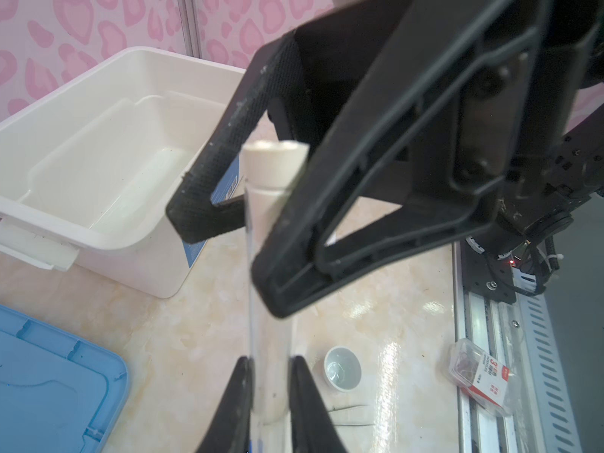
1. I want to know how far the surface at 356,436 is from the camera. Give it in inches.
11.6 in
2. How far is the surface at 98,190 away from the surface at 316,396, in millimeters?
459 mm
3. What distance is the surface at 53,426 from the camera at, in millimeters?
236 mm
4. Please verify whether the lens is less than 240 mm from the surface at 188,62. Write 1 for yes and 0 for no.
0
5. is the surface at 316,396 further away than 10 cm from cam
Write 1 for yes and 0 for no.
0
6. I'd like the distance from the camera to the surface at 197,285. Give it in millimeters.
357 mm
